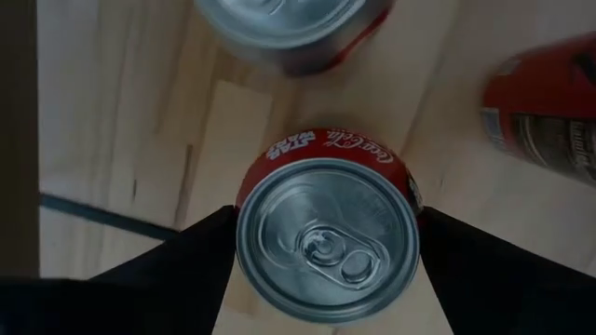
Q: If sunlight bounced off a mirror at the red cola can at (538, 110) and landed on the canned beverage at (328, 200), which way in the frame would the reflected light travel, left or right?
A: left
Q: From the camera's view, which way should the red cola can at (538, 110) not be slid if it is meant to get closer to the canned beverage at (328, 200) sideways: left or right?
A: right
